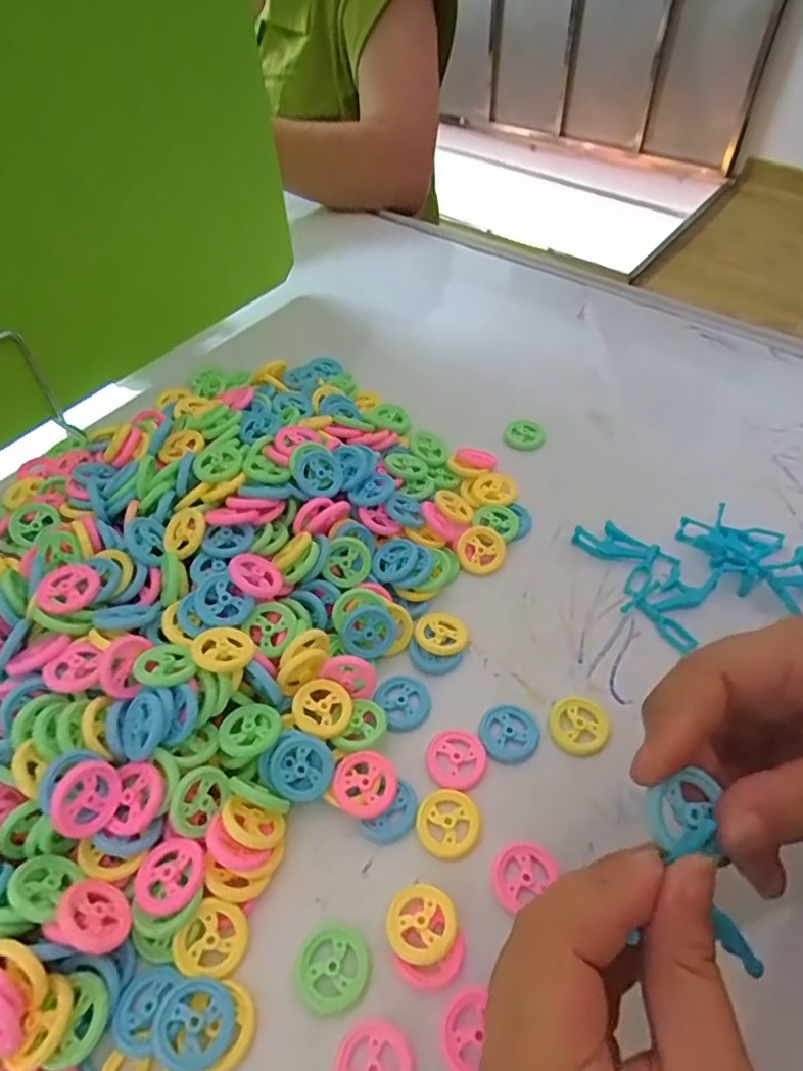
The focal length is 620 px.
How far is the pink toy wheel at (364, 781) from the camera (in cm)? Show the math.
Edge pixels: (364, 750), (364, 820)
True size ≈ 3.3 cm
Size in pixels = 820 - 750 = 70 px
Depth = focal length × true size / size in pixels = 620 × 3.3 / 70 = 29.2 cm
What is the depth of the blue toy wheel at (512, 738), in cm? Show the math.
Edge pixels: (478, 734), (540, 734)
True size ≈ 3.2 cm
Size in pixels = 540 - 478 = 62 px
Depth = focal length × true size / size in pixels = 620 × 3.2 / 62 = 32.0 cm
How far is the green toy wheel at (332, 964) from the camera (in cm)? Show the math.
Edge pixels: (331, 923), (331, 1016)
True size ≈ 3.9 cm
Size in pixels = 1016 - 923 = 93 px
Depth = focal length × true size / size in pixels = 620 × 3.9 / 93 = 26.0 cm
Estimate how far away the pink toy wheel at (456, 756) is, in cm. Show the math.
Edge pixels: (425, 760), (487, 760)
True size ≈ 3.1 cm
Size in pixels = 487 - 425 = 62 px
Depth = focal length × true size / size in pixels = 620 × 3.1 / 62 = 31.0 cm
